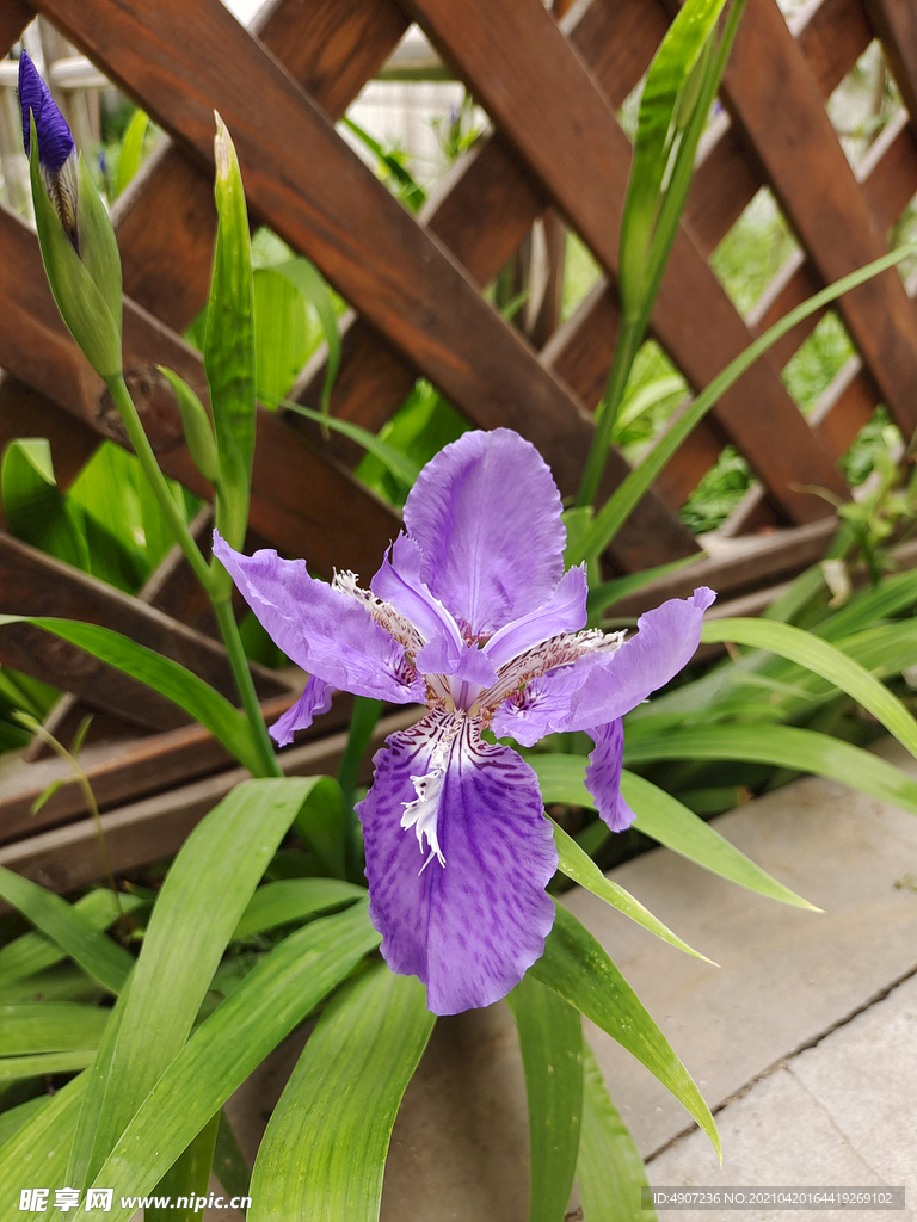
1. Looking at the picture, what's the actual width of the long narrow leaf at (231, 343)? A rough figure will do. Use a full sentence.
The real-world width of the long narrow leaf at (231, 343) is close to 10 millimeters.
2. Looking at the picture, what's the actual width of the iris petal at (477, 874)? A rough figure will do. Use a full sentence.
The real-world width of the iris petal at (477, 874) is close to 33 millimeters.
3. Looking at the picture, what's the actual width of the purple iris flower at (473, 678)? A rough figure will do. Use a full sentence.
The real-world width of the purple iris flower at (473, 678) is close to 105 millimeters.
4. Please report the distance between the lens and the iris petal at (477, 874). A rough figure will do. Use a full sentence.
Measured from the camera, the iris petal at (477, 874) is 182 millimeters away.
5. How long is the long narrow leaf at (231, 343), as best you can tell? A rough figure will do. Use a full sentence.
From one end to the other, the long narrow leaf at (231, 343) is roughly 87 millimeters.
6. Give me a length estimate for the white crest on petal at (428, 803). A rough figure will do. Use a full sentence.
End to end, the white crest on petal at (428, 803) spans about 23 millimeters.
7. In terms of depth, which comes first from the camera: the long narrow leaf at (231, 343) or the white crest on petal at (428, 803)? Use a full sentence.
Of the long narrow leaf at (231, 343) and the white crest on petal at (428, 803), the one in front from the camera's view is the white crest on petal.
